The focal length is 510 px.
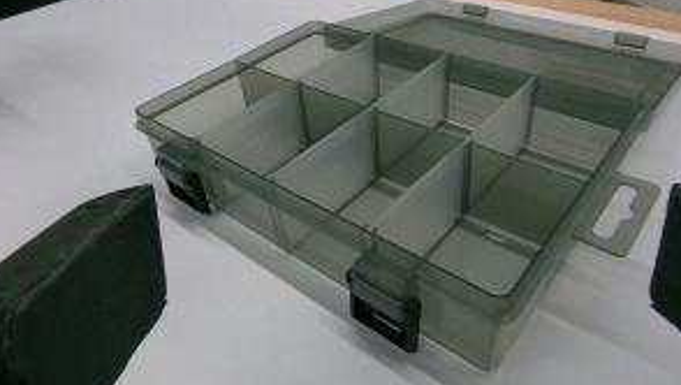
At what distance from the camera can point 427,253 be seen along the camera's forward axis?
0.21 metres

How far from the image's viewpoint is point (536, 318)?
17.8 cm

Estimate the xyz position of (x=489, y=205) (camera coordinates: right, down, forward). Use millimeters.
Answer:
(62, 5, 207)

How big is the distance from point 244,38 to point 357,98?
165 millimetres

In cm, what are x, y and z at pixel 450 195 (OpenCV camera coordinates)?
(4.5, 0.1, 20.4)

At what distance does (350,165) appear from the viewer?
227mm

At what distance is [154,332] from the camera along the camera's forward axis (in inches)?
7.61

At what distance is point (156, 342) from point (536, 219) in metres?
0.15

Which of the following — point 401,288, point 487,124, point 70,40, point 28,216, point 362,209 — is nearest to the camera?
point 401,288

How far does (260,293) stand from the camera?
202 mm

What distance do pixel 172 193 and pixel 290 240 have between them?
0.08m

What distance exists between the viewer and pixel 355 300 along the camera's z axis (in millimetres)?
176

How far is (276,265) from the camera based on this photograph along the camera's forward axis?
213 millimetres

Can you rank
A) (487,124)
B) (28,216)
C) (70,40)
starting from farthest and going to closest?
(70,40)
(28,216)
(487,124)

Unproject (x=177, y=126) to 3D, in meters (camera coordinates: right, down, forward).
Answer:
(-0.084, -0.034, 0.263)

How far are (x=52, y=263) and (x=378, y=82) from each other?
25.6 cm

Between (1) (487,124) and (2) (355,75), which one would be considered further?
(2) (355,75)

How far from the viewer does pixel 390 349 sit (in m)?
0.18

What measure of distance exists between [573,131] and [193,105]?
0.19 m

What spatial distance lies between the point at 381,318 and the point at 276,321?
43mm

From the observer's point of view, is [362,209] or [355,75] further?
[355,75]

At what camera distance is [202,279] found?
21.2 centimetres

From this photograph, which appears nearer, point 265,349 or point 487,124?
point 265,349
